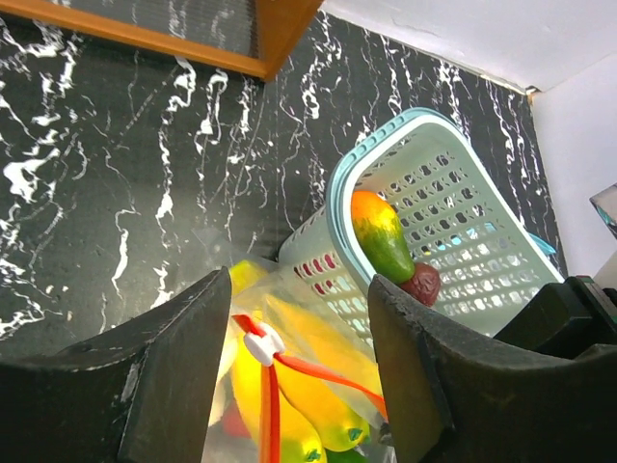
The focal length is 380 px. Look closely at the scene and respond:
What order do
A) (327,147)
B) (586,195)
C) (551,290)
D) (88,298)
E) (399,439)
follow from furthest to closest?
(586,195)
(327,147)
(88,298)
(551,290)
(399,439)

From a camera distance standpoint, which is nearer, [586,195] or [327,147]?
[327,147]

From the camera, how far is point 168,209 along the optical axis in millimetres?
389

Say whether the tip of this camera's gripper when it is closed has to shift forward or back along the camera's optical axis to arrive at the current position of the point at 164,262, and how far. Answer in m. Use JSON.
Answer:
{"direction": "forward", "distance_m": 0.224}

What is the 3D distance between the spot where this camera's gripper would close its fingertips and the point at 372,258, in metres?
0.289

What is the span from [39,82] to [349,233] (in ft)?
1.114

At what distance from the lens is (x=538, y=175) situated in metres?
0.740

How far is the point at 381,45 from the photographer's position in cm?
62.6

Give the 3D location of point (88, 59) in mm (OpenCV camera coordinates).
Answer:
(-225, -184, 394)

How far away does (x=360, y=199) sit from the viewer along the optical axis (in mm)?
442

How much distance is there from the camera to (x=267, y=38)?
0.470 meters

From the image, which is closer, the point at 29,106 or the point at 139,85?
the point at 29,106

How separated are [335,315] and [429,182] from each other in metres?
0.170

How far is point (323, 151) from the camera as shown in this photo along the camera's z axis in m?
0.505

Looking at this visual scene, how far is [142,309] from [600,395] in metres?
0.367

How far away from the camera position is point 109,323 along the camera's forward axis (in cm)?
33.8

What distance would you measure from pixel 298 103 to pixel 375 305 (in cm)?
42.9

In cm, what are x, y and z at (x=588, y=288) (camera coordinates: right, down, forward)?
(13.1, 2.5, 17.0)

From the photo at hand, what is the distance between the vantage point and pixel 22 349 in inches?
11.98

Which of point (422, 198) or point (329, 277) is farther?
point (422, 198)

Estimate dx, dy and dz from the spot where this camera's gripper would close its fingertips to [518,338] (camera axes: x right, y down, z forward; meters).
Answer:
(0.108, 0.032, 0.035)

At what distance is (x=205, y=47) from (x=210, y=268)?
0.852 feet

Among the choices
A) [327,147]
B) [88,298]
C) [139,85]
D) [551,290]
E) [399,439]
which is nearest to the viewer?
[399,439]

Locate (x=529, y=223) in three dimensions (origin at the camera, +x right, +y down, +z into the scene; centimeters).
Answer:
(41.5, -2.0, 68.0)

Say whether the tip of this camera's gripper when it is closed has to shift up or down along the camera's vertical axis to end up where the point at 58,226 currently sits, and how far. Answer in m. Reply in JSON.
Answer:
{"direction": "up", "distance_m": 0.026}

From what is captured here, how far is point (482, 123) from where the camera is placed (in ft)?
2.290

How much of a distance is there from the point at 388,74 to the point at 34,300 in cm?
56.8
